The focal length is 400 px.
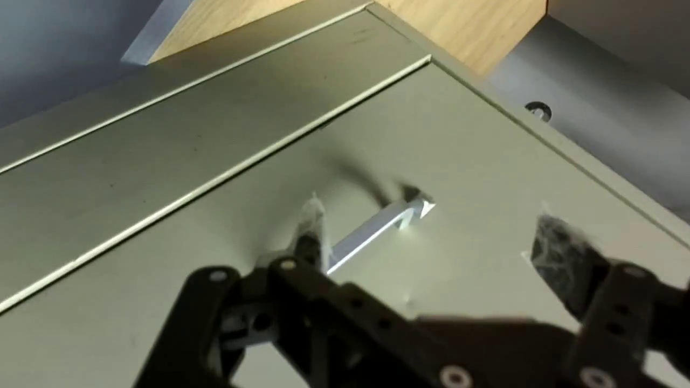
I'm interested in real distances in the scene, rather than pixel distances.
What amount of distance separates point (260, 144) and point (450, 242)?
14.3cm

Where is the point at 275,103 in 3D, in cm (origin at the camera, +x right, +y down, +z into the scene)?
(-5.4, -6.9, 29.5)

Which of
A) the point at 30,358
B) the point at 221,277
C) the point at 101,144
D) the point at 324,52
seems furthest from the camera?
the point at 324,52

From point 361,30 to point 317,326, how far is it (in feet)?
0.998

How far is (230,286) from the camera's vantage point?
105 mm

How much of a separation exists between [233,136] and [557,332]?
237 mm

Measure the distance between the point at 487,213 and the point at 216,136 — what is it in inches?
7.50

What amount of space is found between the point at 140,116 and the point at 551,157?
0.295m

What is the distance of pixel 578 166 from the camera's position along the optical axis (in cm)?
28.3

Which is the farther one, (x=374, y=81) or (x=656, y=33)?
(x=656, y=33)

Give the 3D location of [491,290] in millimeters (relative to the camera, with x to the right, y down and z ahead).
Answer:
(84, 55, 231)

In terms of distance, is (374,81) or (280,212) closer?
(280,212)

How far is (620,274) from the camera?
106mm

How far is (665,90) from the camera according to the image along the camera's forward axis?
2.547 ft

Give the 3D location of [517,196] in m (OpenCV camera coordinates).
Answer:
(0.115, 0.001, 0.267)

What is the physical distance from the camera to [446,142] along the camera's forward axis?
0.289 m

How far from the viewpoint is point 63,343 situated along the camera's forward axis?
20.1 cm

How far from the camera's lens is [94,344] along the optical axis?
0.202 metres

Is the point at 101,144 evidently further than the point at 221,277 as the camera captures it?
Yes

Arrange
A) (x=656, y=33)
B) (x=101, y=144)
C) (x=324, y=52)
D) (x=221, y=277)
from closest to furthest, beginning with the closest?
(x=221, y=277) < (x=101, y=144) < (x=324, y=52) < (x=656, y=33)

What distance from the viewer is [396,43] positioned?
0.340 metres

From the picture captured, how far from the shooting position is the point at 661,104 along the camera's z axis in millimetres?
794
